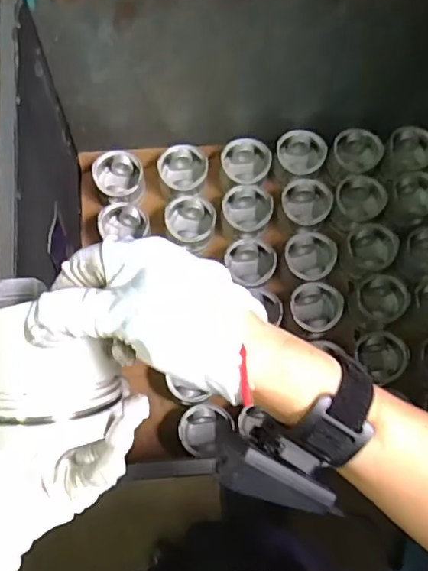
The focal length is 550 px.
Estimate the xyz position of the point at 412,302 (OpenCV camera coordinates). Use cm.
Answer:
(38.9, 3.7, 109.6)

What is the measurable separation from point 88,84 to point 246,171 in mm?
368

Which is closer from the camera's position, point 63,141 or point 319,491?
point 319,491

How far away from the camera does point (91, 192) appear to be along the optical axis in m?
1.235

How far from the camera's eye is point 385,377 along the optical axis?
3.538 ft

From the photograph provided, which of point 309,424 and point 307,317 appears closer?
point 309,424

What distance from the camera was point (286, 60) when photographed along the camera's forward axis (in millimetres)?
1050

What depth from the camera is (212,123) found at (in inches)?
47.05

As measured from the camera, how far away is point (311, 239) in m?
1.150

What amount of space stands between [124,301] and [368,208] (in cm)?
98.1

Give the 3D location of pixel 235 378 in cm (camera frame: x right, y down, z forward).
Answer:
(1.1, 4.8, 27.6)

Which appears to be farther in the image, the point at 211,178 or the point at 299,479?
the point at 211,178

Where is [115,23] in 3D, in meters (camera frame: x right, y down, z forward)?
(-0.160, -0.418, 0.937)

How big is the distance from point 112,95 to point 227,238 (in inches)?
14.25

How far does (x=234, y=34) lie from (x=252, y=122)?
0.749 feet

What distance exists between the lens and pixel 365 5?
0.935 m

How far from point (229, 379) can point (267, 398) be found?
0.024 m

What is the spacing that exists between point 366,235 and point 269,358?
94.3 centimetres

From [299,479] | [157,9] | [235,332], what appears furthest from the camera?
[157,9]

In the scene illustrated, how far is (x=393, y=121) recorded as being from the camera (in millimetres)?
1182

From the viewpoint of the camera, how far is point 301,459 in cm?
30.4

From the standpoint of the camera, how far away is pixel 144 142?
1.208 meters

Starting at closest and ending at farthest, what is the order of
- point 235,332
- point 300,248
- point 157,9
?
point 235,332, point 157,9, point 300,248
